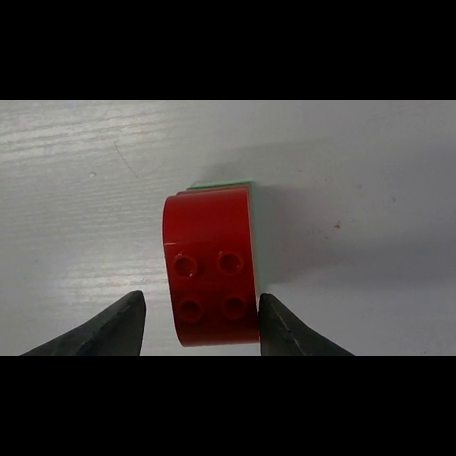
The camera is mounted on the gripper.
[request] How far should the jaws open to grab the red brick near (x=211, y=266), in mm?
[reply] Probably around 32mm.
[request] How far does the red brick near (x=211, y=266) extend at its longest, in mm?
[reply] around 61mm
